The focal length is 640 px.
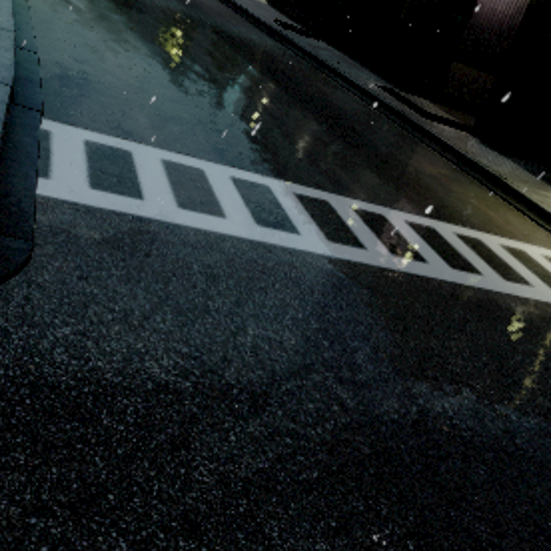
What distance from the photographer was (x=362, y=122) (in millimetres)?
19263

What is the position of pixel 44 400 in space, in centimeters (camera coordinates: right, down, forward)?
(-154, 86, 428)

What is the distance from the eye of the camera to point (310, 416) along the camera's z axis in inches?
199

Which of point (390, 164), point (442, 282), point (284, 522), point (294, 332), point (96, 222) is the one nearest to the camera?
point (284, 522)

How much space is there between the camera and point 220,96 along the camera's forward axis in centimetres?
1559

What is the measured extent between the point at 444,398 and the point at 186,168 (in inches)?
219

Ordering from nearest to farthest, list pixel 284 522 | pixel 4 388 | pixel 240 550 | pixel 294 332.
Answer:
pixel 240 550
pixel 284 522
pixel 4 388
pixel 294 332

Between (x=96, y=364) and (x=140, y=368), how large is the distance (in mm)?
326

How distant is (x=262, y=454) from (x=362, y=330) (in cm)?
272

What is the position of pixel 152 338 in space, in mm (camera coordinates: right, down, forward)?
(-1015, 561, 5413)

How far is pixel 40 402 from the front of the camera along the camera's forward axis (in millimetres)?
4256

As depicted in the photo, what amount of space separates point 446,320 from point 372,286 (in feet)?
3.32

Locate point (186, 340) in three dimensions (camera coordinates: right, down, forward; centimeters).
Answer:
(-75, 59, 555)

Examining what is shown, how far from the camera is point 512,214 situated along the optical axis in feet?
49.2

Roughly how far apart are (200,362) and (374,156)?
11121 millimetres

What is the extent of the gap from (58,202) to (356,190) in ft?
20.2

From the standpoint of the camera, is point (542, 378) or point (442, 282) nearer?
point (542, 378)

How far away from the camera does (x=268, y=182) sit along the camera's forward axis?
35.2 ft

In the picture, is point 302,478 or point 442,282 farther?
point 442,282

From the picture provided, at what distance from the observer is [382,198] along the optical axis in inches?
482

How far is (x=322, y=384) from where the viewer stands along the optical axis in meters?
5.57

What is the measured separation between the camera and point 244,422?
4.72m

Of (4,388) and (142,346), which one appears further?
(142,346)
